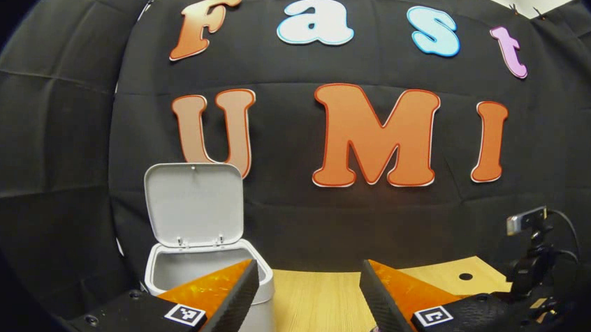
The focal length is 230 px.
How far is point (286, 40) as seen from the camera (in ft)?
2.138

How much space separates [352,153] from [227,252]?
18.70 inches

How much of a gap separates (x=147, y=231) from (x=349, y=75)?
1040mm

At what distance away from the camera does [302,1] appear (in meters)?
0.625

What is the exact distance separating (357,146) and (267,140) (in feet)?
0.919

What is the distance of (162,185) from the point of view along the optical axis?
41.8cm

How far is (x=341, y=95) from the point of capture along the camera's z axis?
24.64 inches

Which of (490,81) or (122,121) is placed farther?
(122,121)

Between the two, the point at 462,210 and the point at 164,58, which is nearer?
the point at 462,210

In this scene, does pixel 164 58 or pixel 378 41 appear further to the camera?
pixel 164 58

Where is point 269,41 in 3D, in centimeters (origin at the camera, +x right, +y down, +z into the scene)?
(-9.7, -48.9, 66.1)

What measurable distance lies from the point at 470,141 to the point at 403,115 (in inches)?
10.85

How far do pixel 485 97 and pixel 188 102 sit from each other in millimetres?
1077

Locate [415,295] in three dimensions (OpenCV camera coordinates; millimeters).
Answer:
(60, 78, 85)

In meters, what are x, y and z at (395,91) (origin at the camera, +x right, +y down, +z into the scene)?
(0.307, -0.259, 0.603)

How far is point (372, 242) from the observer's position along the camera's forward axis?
70.3 centimetres

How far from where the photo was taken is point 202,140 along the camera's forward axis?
2.427 ft

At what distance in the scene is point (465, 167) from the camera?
596 mm

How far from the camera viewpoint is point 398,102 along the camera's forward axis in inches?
23.54

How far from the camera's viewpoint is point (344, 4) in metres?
0.599

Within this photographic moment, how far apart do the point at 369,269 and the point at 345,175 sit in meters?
0.554
